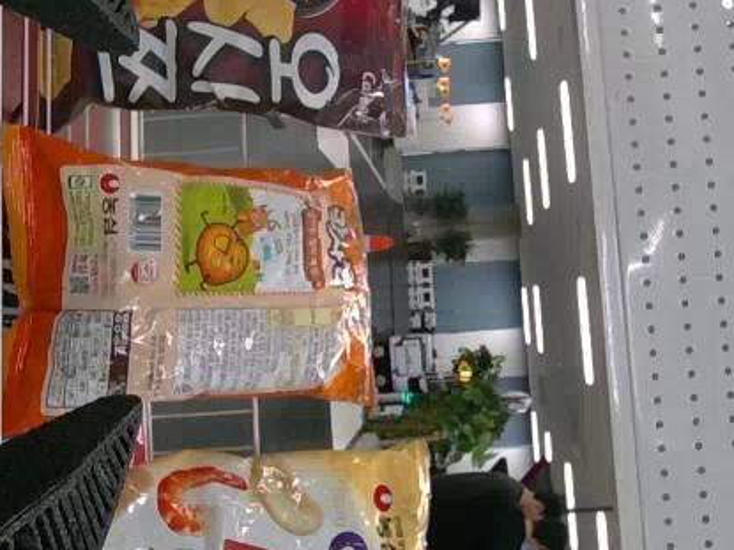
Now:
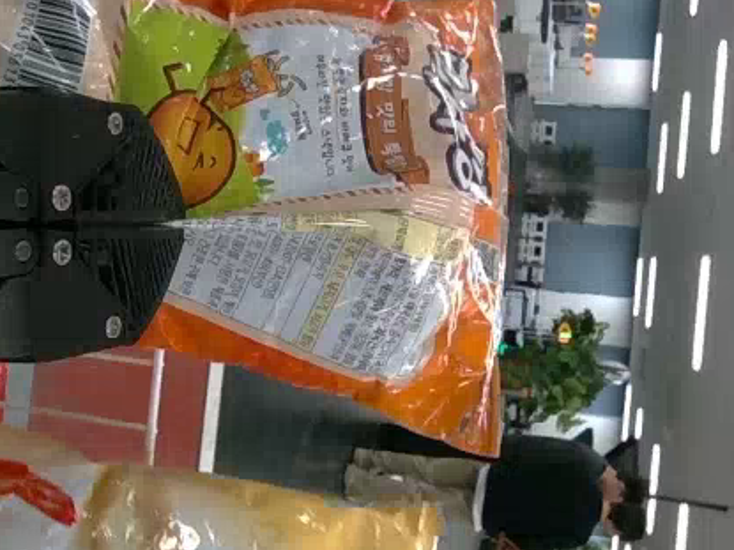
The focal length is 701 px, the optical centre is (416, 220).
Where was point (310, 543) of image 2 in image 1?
[363, 474]
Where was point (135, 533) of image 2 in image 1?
[277, 486]
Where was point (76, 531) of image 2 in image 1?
[250, 491]
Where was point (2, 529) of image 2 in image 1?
[215, 498]
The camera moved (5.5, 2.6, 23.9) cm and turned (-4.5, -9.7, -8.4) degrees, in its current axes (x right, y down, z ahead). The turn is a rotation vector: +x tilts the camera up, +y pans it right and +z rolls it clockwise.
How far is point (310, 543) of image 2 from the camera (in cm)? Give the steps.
Same point in image 1: (363, 474)
Lens distortion: small
Without the rotation = (363, 474) rotated by (4.5, 9.7, 8.4) degrees = (450, 411)
Shift in x = 450 − 310 = 140 px
Pixels from centre = 450 − 416 = 34 px
Depth = (focal length × move right − pixels from centre × move ahead) ÷ shift = (701 × 5.5 − 34 × 23.9) ÷ 140 = (3855.5 − 812.6) ÷ 140 = 3042.9 ÷ 140 = 21.7 cm
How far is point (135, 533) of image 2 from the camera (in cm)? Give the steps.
Same point in image 1: (277, 486)
Lens distortion: small
Without the rotation = (277, 486) rotated by (4.5, 9.7, 8.4) degrees = (368, 406)
Shift in x = 368 − 135 = 233 px
Pixels from centre = 368 − 416 = -48 px
Depth = (focal length × move right − pixels from centre × move ahead) ÷ shift = (701 × 5.5 − (-48) × 23.9) ÷ 233 = (3855.5 − (-1147.2)) ÷ 233 = 5002.7 ÷ 233 = 21.5 cm
